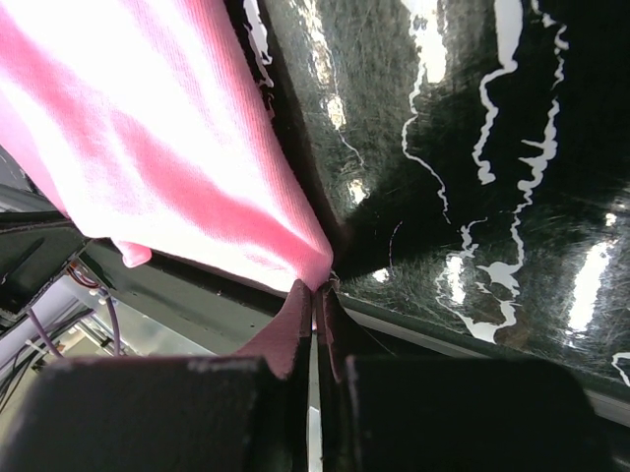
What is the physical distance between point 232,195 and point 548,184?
94 mm

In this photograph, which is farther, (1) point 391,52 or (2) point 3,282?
(2) point 3,282

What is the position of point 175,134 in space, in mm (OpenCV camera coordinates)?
(-48, -35, 128)

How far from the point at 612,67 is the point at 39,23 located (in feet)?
0.531

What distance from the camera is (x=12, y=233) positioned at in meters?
0.248

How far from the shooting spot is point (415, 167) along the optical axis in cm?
9.2

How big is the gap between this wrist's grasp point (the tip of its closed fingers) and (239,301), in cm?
9.3

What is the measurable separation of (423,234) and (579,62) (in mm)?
54

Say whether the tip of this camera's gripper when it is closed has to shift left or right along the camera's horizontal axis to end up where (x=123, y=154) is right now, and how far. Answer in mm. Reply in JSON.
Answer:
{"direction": "left", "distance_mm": 74}

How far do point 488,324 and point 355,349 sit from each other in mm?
56

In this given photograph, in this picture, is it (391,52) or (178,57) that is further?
(178,57)

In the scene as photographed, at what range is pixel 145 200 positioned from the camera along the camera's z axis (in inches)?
6.09

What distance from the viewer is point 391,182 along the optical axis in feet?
0.326

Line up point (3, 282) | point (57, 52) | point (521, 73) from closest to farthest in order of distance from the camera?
point (521, 73)
point (57, 52)
point (3, 282)

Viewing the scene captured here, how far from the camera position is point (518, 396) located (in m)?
0.032

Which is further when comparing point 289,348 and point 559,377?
point 289,348

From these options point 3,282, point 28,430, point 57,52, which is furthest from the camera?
point 3,282

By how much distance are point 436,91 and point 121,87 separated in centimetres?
10.5

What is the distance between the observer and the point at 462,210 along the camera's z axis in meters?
0.093

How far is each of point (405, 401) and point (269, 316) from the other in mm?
190

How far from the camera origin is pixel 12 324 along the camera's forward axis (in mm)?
260

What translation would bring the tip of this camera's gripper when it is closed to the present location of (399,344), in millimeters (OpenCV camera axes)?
(36, 25, 14)

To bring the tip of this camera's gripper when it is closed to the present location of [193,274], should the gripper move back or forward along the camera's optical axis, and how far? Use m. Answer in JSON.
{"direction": "forward", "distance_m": 0.104}

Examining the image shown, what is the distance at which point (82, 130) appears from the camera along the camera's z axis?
0.152m

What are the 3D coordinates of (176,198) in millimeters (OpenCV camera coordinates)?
(-54, -16, 145)

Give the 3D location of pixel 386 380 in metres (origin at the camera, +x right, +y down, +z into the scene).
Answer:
(0.006, 0.012, 0.033)

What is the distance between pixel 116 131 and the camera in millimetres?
144
